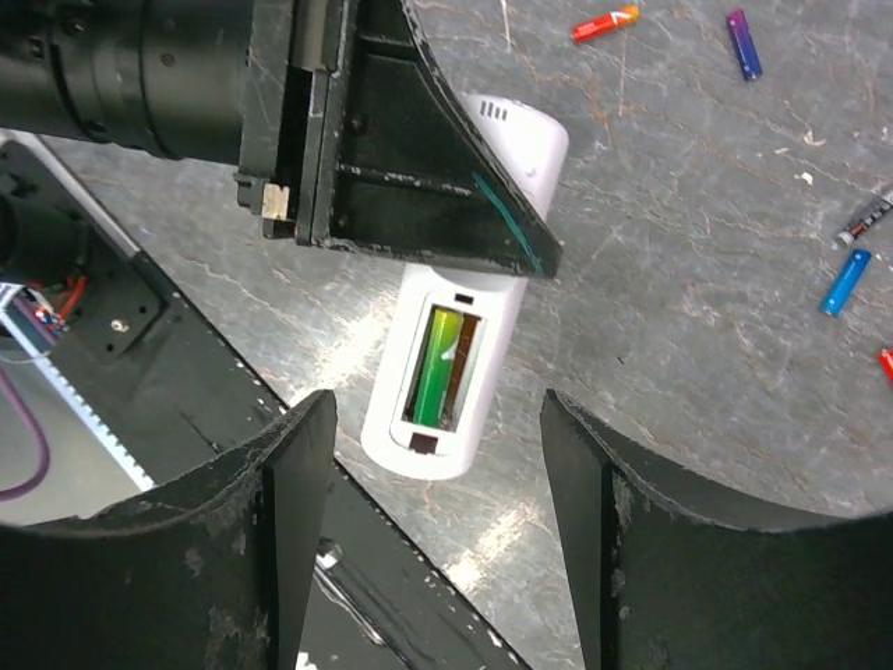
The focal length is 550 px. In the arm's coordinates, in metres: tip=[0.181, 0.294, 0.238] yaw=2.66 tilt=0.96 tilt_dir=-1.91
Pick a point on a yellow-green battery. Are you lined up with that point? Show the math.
Yellow-green battery: pixel (436, 373)
Spot straight below the gripper: (464, 393)
Gap right in the image ≈ -0.010 m
Gap up in the image ≈ 0.007 m
Image right, in the arm's axes = (cos(yaw), sin(yaw)) = (cos(2.66), sin(2.66)) = (-0.886, 0.463)
Image up, in the arm's axes = (-sin(yaw), cos(yaw)) = (-0.463, -0.886)
Move = gap right × image right + gap up × image up = -0.010 × (-0.886, 0.463) + 0.007 × (-0.463, -0.886) = (0.006, -0.011) m
Target = tip + move = (0.181, 0.294) + (0.006, -0.011) = (0.187, 0.283) m
Length of the move = √(0.006² + (-0.011)²) = 0.013 m
Lined up (within 0.02 m)? 0.013 < 0.02, so yes
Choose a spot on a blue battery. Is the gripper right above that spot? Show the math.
Blue battery: pixel (857, 261)
Spot straight below the gripper: (464, 393)
Gap right in the image ≈ 0.216 m
Gap up in the image ≈ 0.072 m
Image right, in the arm's axes = (cos(yaw), sin(yaw)) = (cos(2.66), sin(2.66)) = (-0.886, 0.463)
Image up, in the arm's axes = (-sin(yaw), cos(yaw)) = (-0.463, -0.886)
Move = gap right × image right + gap up × image up = 0.216 × (-0.886, 0.463) + 0.072 × (-0.463, -0.886) = (-0.225, 0.036) m
Target = tip + move = (0.181, 0.294) + (-0.225, 0.036) = (-0.044, 0.330) m
Length of the move = √((-0.225)² + 0.036²) = 0.228 m
Lined up (within 0.02 m)? 0.228 ≥ 0.02, so no
